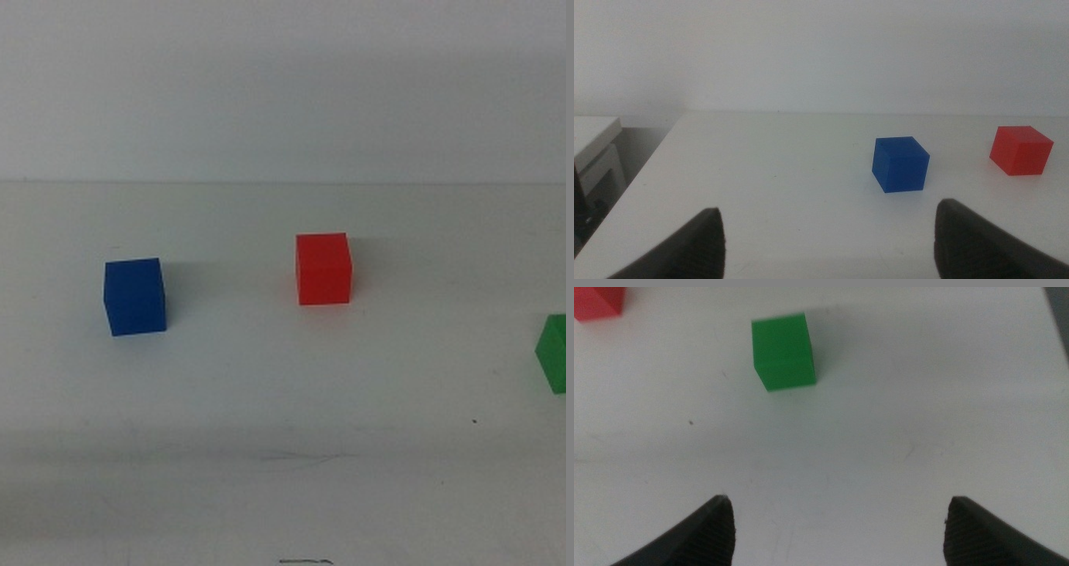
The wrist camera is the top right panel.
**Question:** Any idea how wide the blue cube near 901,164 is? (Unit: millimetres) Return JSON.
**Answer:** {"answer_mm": 72}

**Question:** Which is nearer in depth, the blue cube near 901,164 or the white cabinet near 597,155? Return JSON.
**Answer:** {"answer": "blue cube"}

